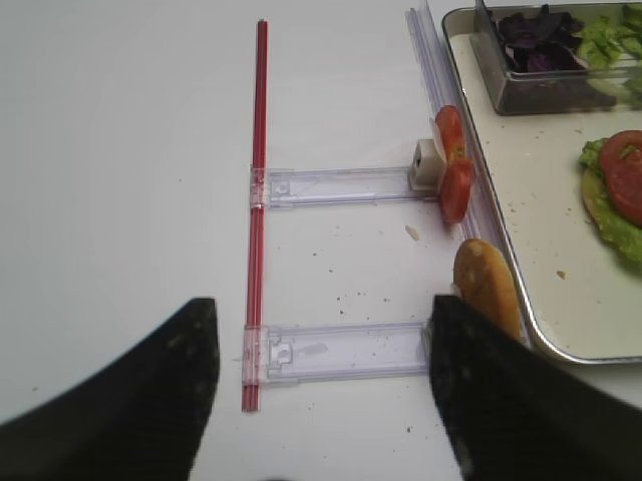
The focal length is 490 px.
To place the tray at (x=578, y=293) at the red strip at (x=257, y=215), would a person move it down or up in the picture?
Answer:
up
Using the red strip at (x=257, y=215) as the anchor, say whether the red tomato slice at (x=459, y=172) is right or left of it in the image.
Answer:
right
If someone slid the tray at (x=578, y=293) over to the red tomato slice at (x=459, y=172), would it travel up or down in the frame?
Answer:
up
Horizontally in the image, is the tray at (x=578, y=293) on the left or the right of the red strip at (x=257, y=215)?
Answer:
right
